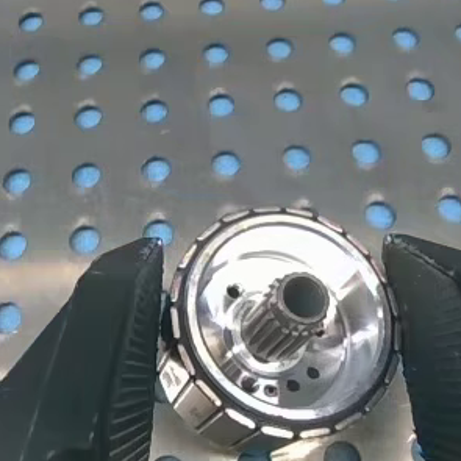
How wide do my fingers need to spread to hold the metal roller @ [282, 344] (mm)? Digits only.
35
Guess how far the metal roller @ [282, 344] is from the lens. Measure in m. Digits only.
0.091
